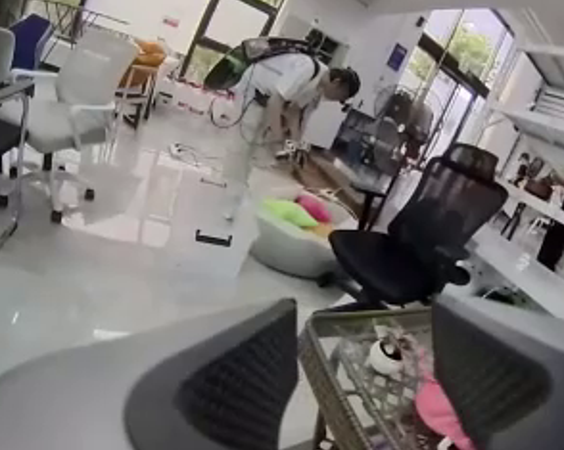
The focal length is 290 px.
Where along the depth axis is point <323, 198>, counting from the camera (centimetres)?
275.8cm.
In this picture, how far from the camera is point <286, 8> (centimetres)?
326.2cm.
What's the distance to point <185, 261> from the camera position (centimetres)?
144.5cm.
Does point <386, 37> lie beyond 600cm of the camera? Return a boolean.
False
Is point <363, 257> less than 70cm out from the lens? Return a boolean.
False
